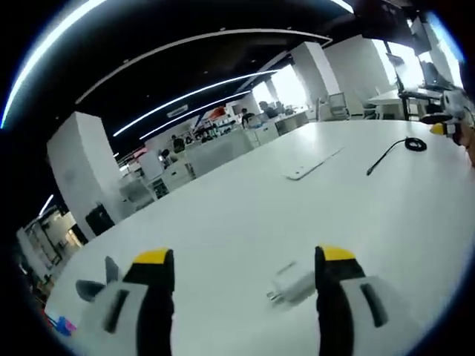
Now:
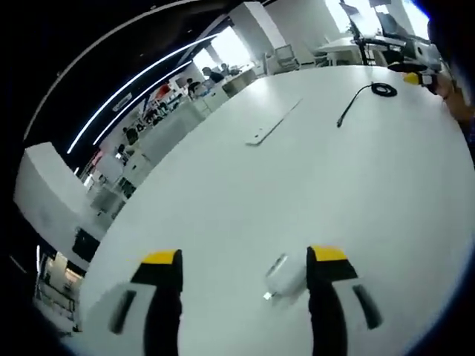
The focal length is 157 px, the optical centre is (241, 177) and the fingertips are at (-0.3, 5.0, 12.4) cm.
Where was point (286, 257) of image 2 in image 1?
[296, 264]
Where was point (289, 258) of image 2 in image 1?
[298, 265]
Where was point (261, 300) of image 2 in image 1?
[265, 301]
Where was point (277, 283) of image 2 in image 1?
[284, 284]
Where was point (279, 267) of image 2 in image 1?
[288, 271]
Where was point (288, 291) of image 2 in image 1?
[292, 292]
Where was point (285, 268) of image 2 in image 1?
[293, 273]
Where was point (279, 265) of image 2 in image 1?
[288, 269]
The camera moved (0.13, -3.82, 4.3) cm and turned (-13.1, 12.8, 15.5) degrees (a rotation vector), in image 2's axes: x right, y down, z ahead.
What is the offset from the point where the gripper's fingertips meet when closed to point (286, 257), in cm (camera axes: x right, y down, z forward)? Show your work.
In image 1: (296, 264)
Lens distortion: noticeable, but triangulation still works here
Corrected for the turn = (296, 264) rotated by (13.1, -12.8, -15.5) degrees = (270, 208)
Parallax in y = 208 - 257 = -49 px
Pixels from centre = 208 - 177 = 31 px
Depth = (focal length × move down - pixels from centre × move ahead) / parallax = (157 × (-3.82) - 31 × 4.3) / (-49) = (-599.74 - 133.3) / (-49) = -733.04 / (-49) = 15.0 cm
Right of the camera ≈ 4.9 cm
Down from the camera ≈ 8.7 cm
Offset = (right, down, depth) - fingertips = (4.9, 8.7, 15.0) - (-0.3, 5.0, 12.4) = (5.2, 3.7, 2.6) cm
Would the fingertips close on that exact spot? no
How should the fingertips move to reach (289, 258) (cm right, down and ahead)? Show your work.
In image 1: (298, 265)
Lens distortion: noticeable, but triangulation still works here
Corrected for the turn = (298, 265) rotated by (13.1, -12.8, -15.5) degrees = (272, 208)
Parallax in y = 208 - 258 = -50 px
Pixels from centre = 208 - 177 = 31 px
Depth = (focal length × move down - pixels from centre × move ahead) / parallax = (157 × (-3.82) - 31 × 4.3) / (-50) = (-599.74 - 133.3) / (-50) = -733.04 / (-50) = 14.7 cm
Right of the camera ≈ 5.1 cm
Down from the camera ≈ 8.7 cm
Offset = (right, down, depth) - fingertips = (5.1, 8.7, 14.7) - (-0.3, 5.0, 12.4) = (5.4, 3.7, 2.3) cm
Would the fingertips close on that exact spot? no
